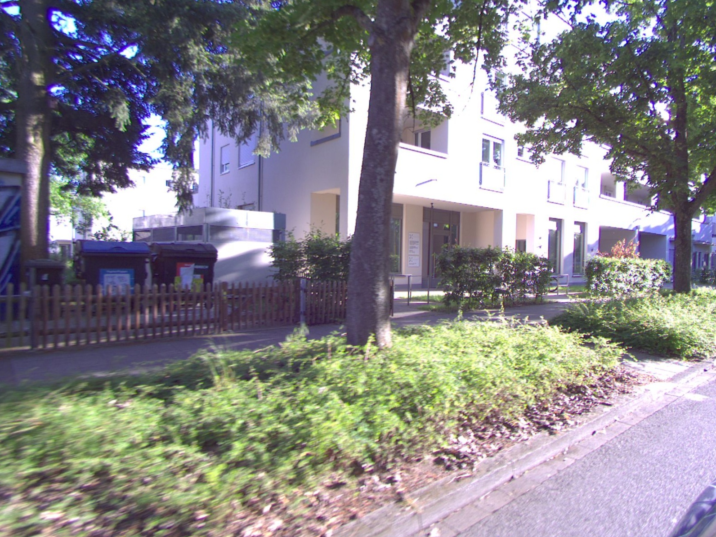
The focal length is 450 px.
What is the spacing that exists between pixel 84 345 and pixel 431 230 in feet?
53.4

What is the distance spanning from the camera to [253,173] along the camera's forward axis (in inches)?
779

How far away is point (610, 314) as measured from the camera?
9043mm

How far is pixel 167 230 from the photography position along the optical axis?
13978mm

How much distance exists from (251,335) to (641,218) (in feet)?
105

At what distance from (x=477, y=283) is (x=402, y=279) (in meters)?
7.06

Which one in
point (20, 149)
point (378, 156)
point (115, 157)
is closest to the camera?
point (378, 156)

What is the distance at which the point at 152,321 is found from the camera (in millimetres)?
8242

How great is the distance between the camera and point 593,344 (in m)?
7.77

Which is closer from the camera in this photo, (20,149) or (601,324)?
(601,324)

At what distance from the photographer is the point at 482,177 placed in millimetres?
18950

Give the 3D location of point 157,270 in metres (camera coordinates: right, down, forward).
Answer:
(-4.27, 0.04, 9.58)

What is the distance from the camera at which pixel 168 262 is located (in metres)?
9.50

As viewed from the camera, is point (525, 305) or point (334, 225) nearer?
point (525, 305)

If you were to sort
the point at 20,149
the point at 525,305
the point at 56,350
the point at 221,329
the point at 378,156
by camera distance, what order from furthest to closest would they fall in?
the point at 525,305 → the point at 20,149 → the point at 221,329 → the point at 56,350 → the point at 378,156

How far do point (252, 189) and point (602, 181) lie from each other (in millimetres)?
25060

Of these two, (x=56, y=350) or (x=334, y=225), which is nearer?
(x=56, y=350)

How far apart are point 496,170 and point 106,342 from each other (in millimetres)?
17190

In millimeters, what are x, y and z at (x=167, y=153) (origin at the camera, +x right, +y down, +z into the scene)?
(-4417, -2580, 10417)

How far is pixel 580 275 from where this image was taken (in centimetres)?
2492

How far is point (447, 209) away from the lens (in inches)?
835

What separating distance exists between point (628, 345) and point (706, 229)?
43027mm

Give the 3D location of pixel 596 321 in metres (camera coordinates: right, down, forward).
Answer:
(4.97, 1.06, 9.25)
